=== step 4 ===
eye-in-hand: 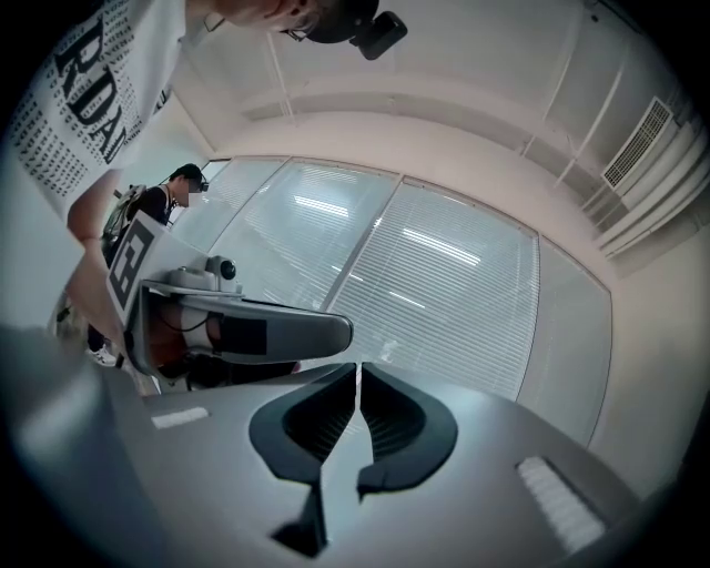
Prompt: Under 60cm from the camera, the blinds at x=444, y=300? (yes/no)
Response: No.

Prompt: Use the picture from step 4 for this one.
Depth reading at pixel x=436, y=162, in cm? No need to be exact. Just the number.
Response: 84

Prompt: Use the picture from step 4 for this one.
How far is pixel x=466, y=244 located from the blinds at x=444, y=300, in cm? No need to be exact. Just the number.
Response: 37

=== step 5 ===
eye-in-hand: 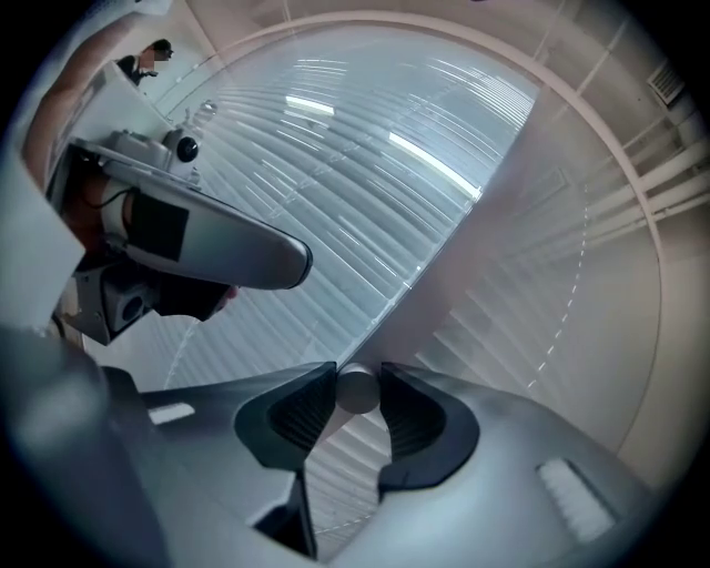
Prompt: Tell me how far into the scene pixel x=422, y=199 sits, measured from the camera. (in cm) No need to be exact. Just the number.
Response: 15

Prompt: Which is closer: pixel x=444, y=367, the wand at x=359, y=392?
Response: wand at x=359, y=392

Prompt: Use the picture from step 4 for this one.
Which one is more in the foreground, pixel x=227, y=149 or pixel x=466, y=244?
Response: pixel x=466, y=244

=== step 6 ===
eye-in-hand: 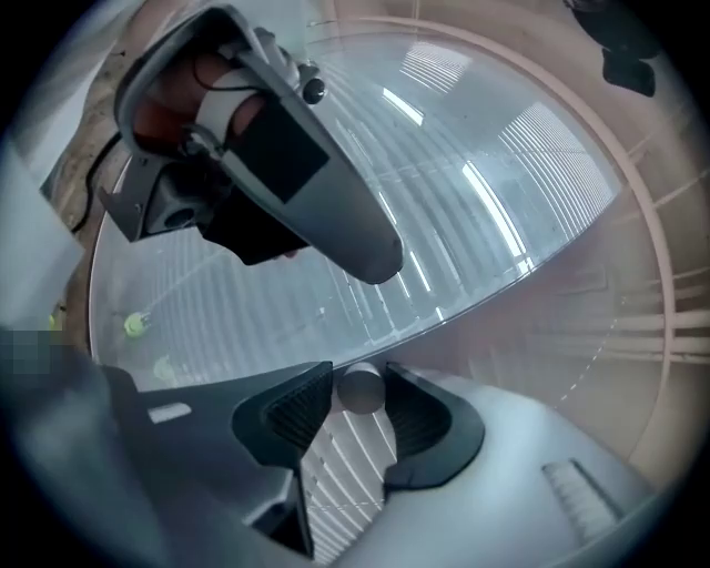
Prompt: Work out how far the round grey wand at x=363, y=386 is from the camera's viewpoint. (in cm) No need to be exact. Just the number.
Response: 9

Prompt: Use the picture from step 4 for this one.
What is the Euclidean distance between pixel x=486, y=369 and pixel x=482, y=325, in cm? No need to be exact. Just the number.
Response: 22

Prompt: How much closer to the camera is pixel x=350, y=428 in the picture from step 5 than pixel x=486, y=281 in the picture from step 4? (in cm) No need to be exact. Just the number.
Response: 65

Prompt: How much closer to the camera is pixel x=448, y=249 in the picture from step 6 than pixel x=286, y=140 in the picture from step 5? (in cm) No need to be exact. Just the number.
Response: 3

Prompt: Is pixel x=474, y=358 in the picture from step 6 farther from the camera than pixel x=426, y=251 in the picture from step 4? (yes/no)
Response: No.

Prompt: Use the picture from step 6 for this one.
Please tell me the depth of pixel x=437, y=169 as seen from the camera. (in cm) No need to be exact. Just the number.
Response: 16

